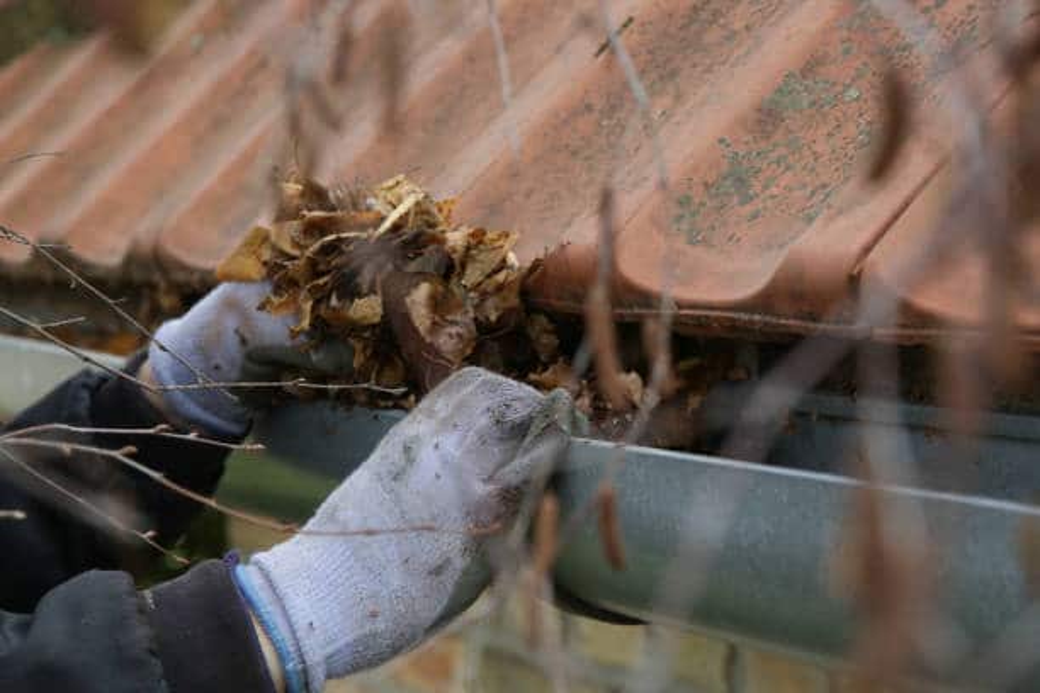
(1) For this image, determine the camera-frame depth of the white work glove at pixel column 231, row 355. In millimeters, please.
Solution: 1087 millimeters.
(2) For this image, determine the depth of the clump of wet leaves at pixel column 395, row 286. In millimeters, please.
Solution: 949 millimeters.
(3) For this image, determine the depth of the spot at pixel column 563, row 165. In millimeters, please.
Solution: 1025 millimeters.
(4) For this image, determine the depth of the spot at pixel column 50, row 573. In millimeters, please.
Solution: 1106 millimeters.
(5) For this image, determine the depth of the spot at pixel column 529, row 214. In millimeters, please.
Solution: 1002 millimeters.
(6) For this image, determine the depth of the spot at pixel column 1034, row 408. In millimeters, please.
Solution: 812 millimeters.
